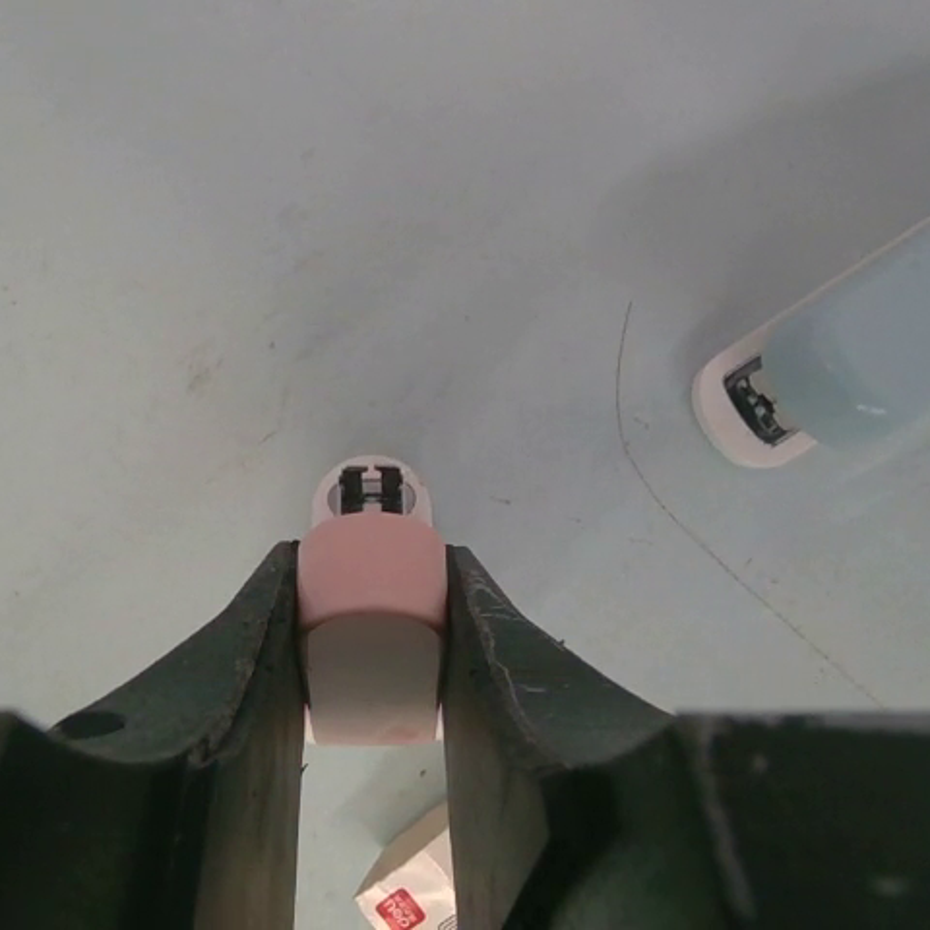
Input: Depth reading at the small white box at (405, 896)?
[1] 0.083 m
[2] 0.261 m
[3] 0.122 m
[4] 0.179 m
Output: 4
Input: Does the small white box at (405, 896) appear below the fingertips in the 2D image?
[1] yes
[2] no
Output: 1
